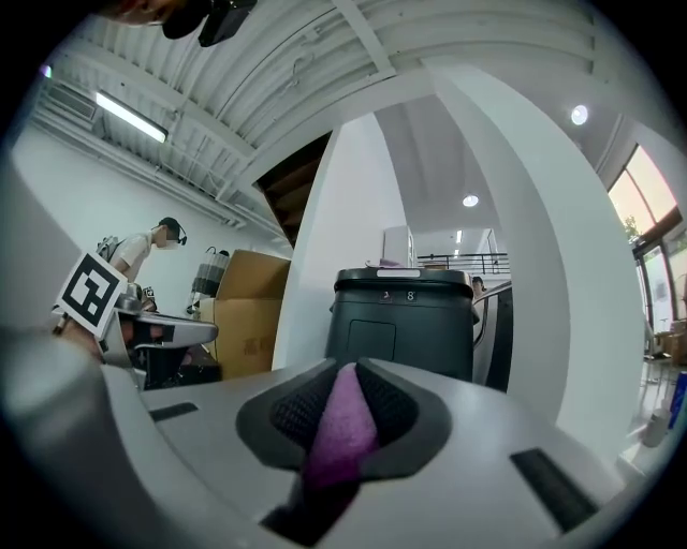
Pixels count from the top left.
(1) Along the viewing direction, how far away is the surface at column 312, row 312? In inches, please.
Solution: About 31 inches
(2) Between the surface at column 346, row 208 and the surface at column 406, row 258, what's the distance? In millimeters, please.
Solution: About 856 millimeters
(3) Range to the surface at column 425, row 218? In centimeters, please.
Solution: About 352 centimeters
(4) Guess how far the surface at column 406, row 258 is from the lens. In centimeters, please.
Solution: About 160 centimeters
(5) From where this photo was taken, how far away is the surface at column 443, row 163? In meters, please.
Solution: About 2.19 meters
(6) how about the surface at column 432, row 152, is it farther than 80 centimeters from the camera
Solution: Yes
